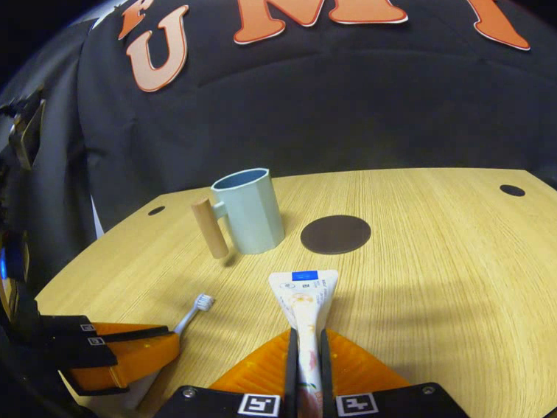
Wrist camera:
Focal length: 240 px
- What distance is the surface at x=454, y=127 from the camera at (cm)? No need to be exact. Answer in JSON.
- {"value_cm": 32}
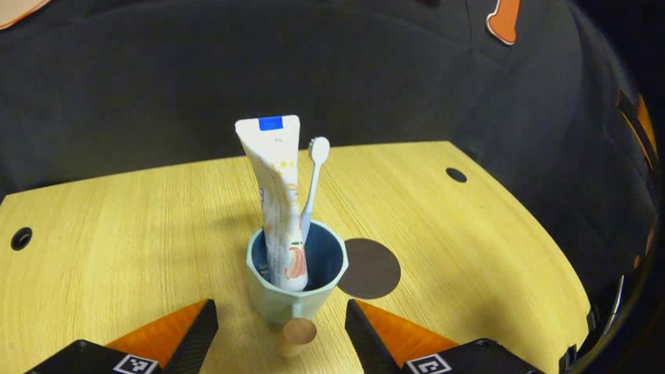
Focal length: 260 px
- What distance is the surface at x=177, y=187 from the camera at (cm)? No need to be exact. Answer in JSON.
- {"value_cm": 36}
